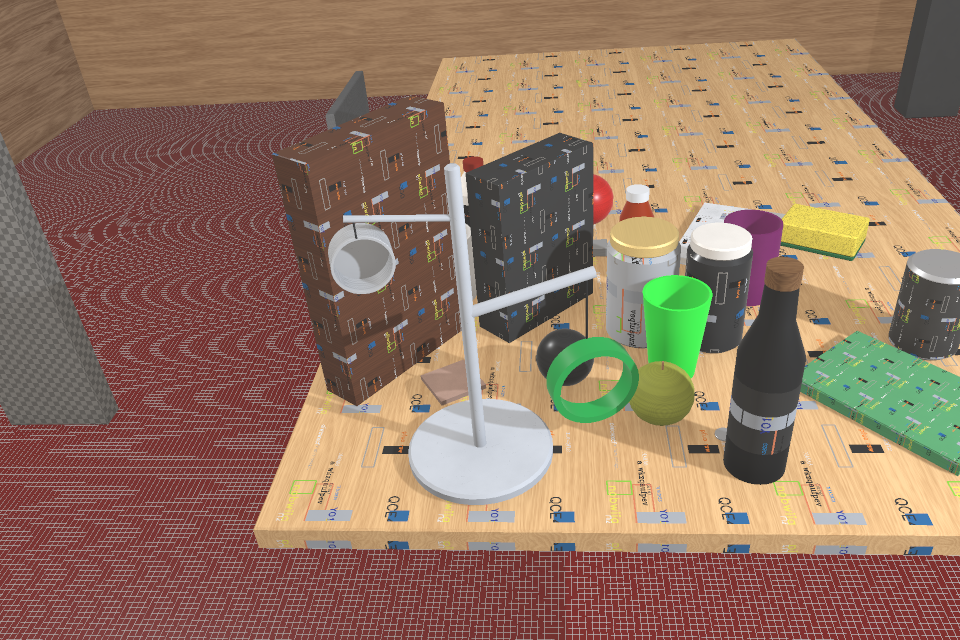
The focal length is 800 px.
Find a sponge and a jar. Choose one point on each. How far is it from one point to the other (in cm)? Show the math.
Sponge: pixel (824, 231), depth ≈ 111.2 cm
Jar: pixel (725, 278), depth ≈ 89.5 cm
Offset across the image ≈ 22.0 cm
Depth offset = 111.2 − 89.5 = 21.7 cm
Straight-line distance = √(offset across the image² + depth offset²) = √(22.0² + 21.7²) = 30.9 cm
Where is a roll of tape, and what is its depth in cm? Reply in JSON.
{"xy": [604, 403], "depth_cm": 83.4}
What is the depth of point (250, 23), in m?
4.396
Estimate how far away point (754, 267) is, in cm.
100.5
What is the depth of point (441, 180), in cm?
91.8
